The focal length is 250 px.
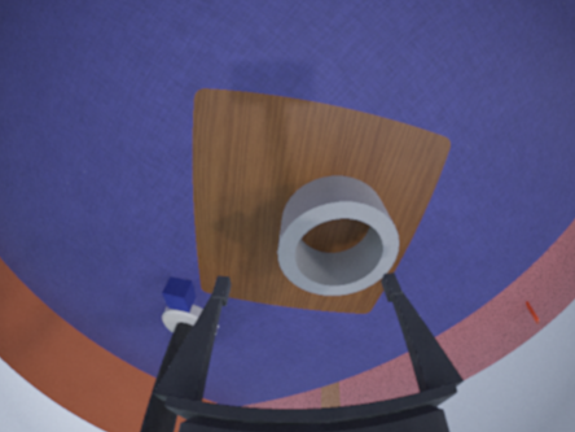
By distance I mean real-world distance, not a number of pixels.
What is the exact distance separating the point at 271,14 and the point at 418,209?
8.87 inches

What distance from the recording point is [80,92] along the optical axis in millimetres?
176

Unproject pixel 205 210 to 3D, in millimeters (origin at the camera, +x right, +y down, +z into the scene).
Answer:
(-84, -5, 245)

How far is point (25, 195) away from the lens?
0.252 metres

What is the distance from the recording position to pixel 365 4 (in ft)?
0.447

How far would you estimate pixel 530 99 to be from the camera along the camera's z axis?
0.151 metres

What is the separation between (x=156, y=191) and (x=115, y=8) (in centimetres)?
19.7

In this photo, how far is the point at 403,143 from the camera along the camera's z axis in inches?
7.73

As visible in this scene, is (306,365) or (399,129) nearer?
(399,129)

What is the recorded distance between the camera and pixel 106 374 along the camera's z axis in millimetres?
493

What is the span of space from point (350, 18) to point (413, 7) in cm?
5.8

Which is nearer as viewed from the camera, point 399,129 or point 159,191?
point 399,129

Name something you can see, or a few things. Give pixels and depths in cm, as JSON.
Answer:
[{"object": "cube", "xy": [179, 295], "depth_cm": 28.0}]

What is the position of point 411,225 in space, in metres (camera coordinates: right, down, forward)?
(0.131, 0.010, 0.241)

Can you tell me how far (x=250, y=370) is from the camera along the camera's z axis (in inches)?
17.94

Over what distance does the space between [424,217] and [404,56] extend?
0.526 feet

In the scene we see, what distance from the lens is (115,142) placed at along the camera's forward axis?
0.207 m

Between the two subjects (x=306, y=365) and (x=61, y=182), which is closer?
(x=61, y=182)
